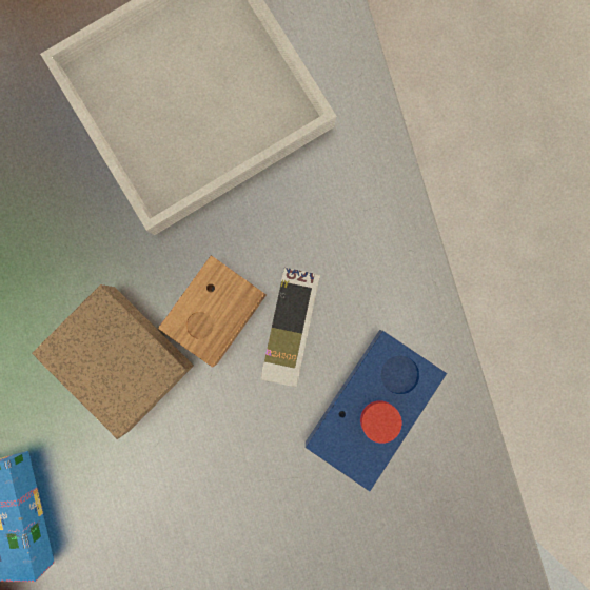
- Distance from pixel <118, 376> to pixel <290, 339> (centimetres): 12.7 cm
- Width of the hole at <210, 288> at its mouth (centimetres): 0.6 cm
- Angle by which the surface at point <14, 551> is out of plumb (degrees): 65 degrees
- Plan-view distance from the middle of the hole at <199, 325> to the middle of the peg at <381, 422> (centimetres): 15.2 cm
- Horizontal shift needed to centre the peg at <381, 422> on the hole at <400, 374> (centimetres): 3.7 cm
